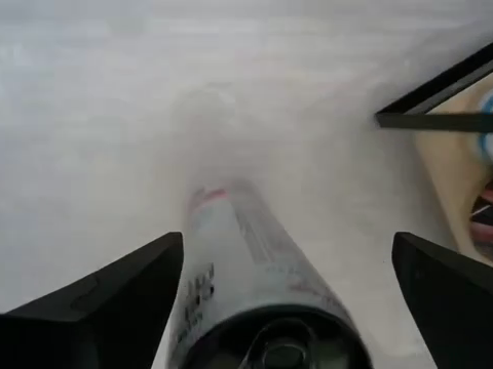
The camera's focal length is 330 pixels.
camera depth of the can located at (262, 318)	8 cm
